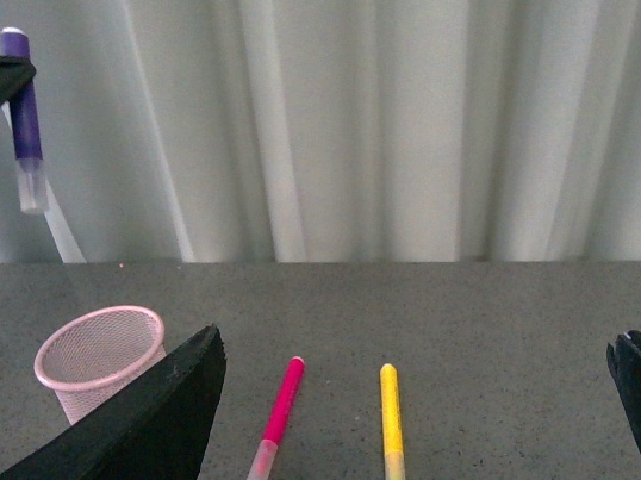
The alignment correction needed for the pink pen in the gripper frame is 88 mm to the left and 271 mm down.
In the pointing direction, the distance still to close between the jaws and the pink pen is 203 mm.
